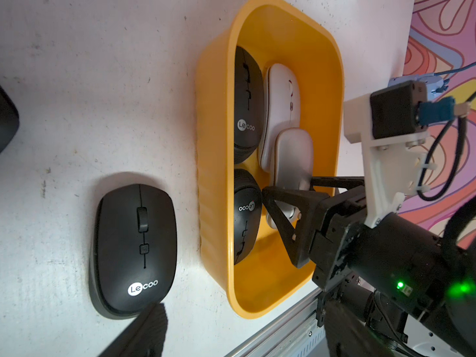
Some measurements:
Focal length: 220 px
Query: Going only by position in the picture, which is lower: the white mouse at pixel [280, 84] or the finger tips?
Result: The finger tips.
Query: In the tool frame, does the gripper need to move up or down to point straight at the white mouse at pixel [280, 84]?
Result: Up.
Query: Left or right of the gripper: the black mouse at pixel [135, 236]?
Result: Left.
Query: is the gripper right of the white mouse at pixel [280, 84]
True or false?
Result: False.
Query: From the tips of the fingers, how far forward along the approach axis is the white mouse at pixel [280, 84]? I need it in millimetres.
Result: 189 millimetres.
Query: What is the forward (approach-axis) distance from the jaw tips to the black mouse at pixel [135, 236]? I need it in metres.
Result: 0.061 metres.
